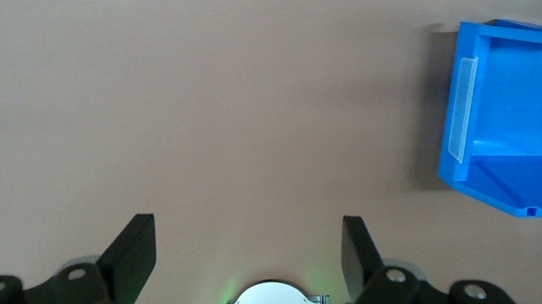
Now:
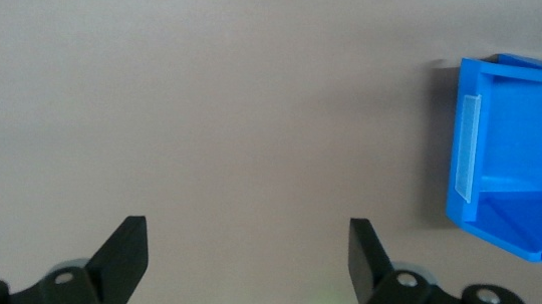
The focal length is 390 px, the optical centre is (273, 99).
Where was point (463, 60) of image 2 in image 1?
[461, 24]
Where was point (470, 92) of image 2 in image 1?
[467, 55]
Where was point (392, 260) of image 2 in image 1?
[384, 220]
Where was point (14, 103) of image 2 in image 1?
[12, 58]
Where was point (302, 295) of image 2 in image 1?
[296, 253]
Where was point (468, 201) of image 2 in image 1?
[460, 161]
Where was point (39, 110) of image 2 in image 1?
[37, 66]
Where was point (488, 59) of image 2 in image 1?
[486, 23]
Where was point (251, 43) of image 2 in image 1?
[253, 2]
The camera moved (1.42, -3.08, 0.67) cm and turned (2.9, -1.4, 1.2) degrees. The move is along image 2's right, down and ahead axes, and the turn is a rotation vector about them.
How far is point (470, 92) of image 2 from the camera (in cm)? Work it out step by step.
In image 1: (467, 55)
Lens distortion: small
With the camera's turn undone = (467, 55) rotated by (-2.9, 1.4, -1.2) degrees = (477, 70)
Disparity in y = 70 - 92 = -22 px
Pixels from centre = 70 - 99 = -29 px
Depth = (focal length * move down - pixels from centre * move ahead) / disparity = (390 * (-3.08) - (-29) * 0.67) / (-22) = (-1201.2 - (-19.43)) / (-22) = -1181.77 / (-22) = 53.7 cm
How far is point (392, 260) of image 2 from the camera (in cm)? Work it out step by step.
In image 1: (384, 220)
Lens distortion: small
With the camera's turn undone = (384, 220) rotated by (-2.9, 1.4, -1.2) degrees = (399, 240)
Disparity in y = 240 - 260 = -20 px
Pixels from centre = 240 - 99 = 141 px
Depth = (focal length * move down - pixels from centre * move ahead) / disparity = (390 * (-3.08) - 141 * 0.67) / (-20) = (-1201.2 - 94.47) / (-20) = -1295.67 / (-20) = 64.8 cm
